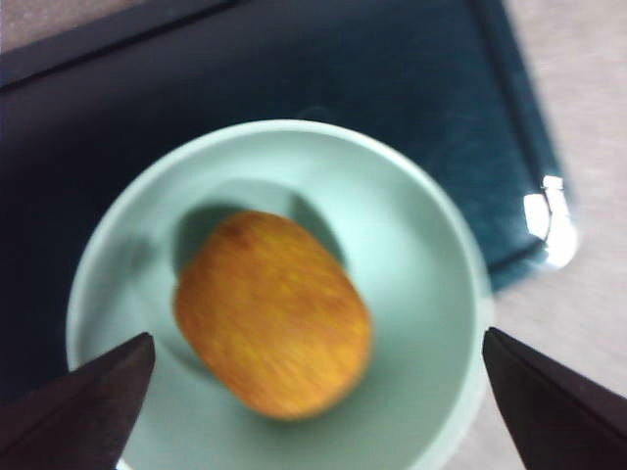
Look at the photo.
> How wide is the rounded orange-brown fruit at pixel column 271, row 313, so I know how far to open the claw?
about 0.070 metres
